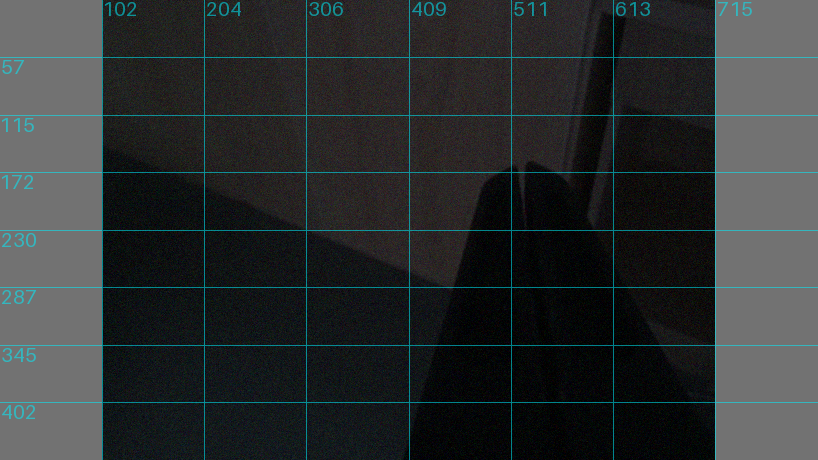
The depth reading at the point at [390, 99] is 34.8 inches.
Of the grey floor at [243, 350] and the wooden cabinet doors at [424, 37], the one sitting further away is the grey floor.
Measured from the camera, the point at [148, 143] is 53.0 inches away.
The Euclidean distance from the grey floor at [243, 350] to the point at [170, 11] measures 23.8 inches.
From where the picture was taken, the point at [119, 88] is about 49.0 inches away.
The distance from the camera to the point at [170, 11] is 39.1 inches.
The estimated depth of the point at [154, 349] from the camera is 46.8 inches.
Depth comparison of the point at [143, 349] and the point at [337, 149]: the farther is the point at [143, 349].
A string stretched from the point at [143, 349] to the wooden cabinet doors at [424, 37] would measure 31.9 inches.
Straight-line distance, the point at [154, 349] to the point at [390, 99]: 26.7 inches.
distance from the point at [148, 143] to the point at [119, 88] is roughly 5.5 inches
